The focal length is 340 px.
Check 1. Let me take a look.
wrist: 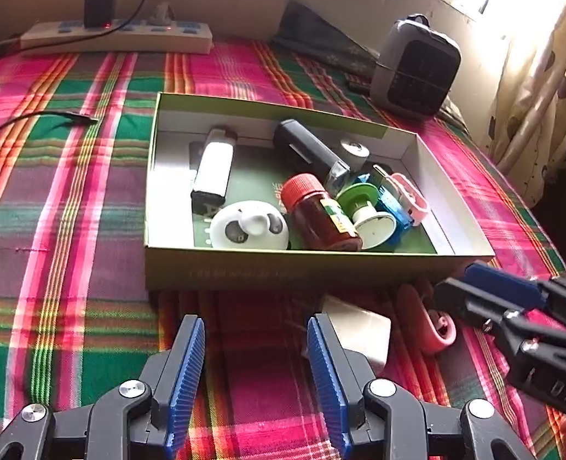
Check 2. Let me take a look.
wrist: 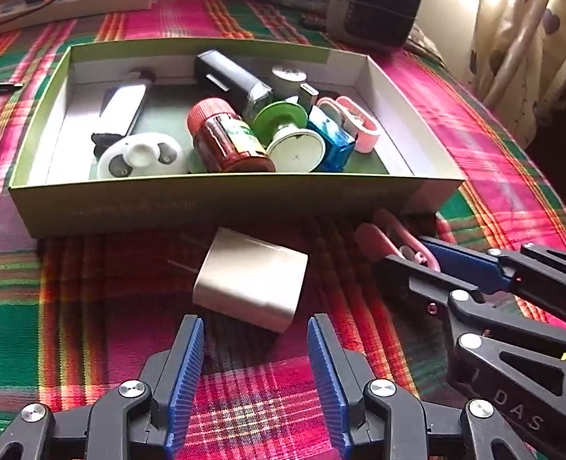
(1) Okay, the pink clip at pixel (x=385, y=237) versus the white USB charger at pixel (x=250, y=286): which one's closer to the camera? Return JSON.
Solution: {"result": "white USB charger"}
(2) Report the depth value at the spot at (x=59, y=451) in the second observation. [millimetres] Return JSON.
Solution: {"result_mm": 55}
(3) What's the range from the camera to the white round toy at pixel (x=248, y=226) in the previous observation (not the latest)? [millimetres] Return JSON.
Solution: {"result_mm": 176}
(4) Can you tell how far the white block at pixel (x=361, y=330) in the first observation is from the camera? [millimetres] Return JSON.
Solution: {"result_mm": 160}
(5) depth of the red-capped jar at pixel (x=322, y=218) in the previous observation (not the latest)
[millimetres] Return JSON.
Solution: {"result_mm": 188}
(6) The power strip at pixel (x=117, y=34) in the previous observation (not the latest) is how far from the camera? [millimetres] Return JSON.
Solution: {"result_mm": 326}
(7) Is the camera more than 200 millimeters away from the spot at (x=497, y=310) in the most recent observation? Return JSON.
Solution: {"result": false}
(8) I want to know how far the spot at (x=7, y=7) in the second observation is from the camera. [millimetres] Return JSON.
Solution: {"result_mm": 251}
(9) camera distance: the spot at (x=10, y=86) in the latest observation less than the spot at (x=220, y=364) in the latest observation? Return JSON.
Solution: {"result": false}
